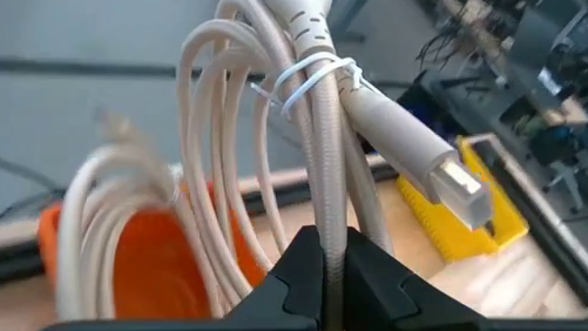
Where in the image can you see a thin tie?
(315, 78)

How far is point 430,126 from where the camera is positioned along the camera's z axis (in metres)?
1.325

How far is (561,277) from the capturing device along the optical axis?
622mm

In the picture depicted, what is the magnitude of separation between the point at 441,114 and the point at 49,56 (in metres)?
1.397

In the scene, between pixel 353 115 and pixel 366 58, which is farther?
pixel 366 58

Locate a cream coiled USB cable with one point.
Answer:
(311, 142)

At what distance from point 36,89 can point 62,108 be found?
0.326 ft

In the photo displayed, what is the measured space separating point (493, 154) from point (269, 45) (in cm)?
73.6

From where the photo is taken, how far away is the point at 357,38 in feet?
10.040

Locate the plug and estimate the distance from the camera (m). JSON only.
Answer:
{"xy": [460, 189], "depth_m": 0.080}

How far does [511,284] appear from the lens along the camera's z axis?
525 millimetres

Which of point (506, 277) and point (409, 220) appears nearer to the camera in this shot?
point (409, 220)

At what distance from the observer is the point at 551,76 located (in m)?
2.040

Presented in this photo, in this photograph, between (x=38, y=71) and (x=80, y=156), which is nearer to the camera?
(x=80, y=156)

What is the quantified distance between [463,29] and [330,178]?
205.6cm

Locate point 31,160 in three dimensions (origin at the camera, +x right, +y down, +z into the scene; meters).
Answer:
(-0.778, -0.015, 1.122)

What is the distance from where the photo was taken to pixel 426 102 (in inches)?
51.41

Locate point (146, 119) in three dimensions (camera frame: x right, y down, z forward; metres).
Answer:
(-0.559, -0.174, 1.446)

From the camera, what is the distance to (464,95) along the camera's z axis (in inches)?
56.09

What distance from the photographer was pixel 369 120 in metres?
0.095
